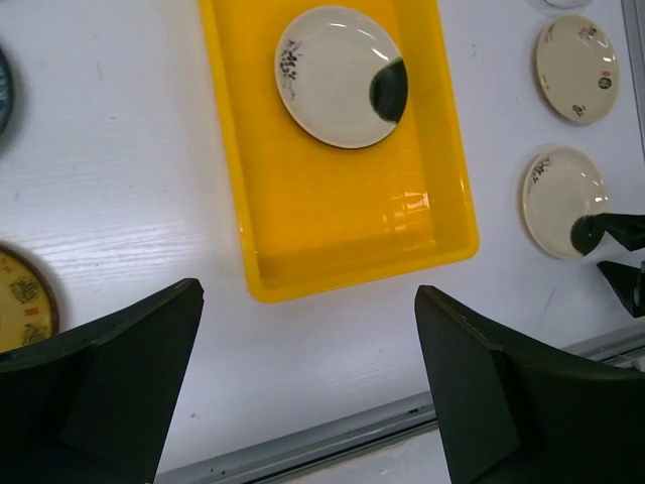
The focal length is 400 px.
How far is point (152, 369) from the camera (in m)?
0.109
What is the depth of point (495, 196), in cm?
50.4
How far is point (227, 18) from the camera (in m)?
0.401
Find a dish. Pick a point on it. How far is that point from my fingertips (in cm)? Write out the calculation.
Where the fingertips would meet: pixel (306, 290), depth ≈ 14.9 cm
Dish: pixel (578, 71), depth ≈ 55.9 cm
Ahead = object depth − fingertip depth = 55.9 − 14.9 = 41.0 cm
Right of the fingertips ≈ 37.2 cm
Down from the fingertips ≈ -26.6 cm
Distance = √(ahead² + right² + down²) = √(41.0² + 37.2² + (-26.6)²) = 61.4 cm
